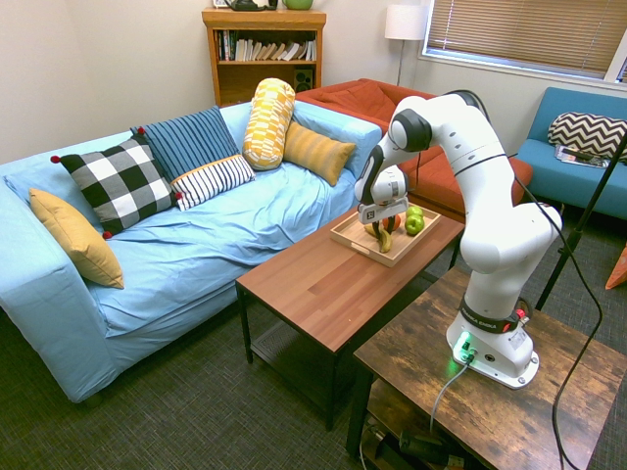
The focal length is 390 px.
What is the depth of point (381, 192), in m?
1.26
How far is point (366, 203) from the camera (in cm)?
128.1
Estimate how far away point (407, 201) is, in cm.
146.3
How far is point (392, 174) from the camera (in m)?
1.28
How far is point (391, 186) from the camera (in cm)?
127.1
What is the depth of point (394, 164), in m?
1.14
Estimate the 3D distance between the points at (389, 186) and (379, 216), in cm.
21.0
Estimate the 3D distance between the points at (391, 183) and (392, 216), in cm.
24.6
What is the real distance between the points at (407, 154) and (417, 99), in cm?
15.8
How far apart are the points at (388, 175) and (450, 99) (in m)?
0.41
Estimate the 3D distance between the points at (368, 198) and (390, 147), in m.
0.20
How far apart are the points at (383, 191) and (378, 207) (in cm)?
17.4
